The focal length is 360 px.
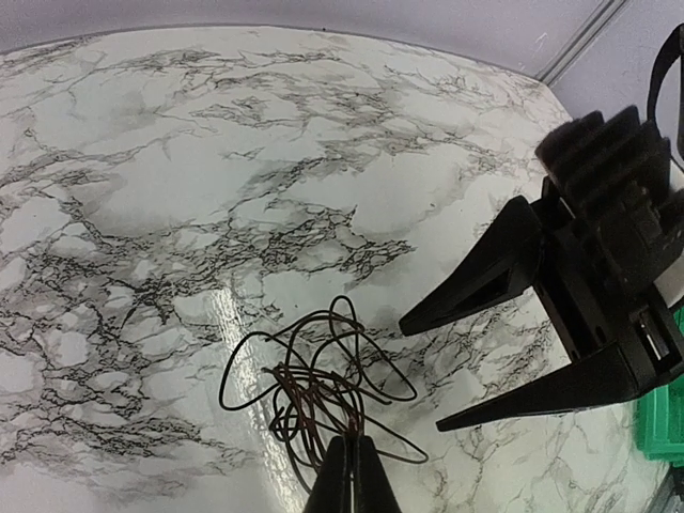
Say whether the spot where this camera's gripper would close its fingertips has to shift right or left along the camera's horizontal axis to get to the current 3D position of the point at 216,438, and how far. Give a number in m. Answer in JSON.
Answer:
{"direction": "left", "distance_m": 0.075}

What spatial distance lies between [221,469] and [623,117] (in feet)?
0.734

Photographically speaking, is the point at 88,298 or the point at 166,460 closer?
the point at 166,460

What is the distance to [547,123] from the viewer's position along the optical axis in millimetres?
528

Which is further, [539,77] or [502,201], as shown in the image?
[539,77]

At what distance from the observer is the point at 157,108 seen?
26.0 centimetres

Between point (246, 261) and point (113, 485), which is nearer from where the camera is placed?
point (113, 485)

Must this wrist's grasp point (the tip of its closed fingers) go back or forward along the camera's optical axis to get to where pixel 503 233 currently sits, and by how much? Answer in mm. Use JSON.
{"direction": "forward", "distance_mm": 48}

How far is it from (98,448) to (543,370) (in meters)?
0.340

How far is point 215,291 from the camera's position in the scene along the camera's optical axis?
8.50 inches

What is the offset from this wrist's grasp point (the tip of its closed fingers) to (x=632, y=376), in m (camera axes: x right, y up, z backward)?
(0.099, 0.013, -0.003)

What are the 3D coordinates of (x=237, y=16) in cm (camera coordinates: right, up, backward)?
(-13.6, 30.3, -35.7)

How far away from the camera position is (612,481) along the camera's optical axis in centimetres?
25.5

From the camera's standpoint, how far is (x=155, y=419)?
0.170m

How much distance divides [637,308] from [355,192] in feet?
0.741

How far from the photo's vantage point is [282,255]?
243mm

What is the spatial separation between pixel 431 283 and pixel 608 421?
0.845 feet

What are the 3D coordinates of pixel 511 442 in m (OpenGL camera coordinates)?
(0.127, -0.140, -0.239)

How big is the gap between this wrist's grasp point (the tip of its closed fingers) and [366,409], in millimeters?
129

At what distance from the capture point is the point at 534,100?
0.554m

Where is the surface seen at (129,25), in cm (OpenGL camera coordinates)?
(-25.0, 27.3, -29.8)

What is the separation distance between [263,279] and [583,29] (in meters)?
0.804

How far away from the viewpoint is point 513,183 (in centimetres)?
38.8

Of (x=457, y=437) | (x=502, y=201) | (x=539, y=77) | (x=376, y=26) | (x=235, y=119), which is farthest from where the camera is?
(x=539, y=77)

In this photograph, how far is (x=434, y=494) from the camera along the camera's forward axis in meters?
0.203

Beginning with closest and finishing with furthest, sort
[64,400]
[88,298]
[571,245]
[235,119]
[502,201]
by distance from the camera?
[571,245], [64,400], [88,298], [235,119], [502,201]

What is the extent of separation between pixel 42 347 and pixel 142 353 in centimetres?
6.8
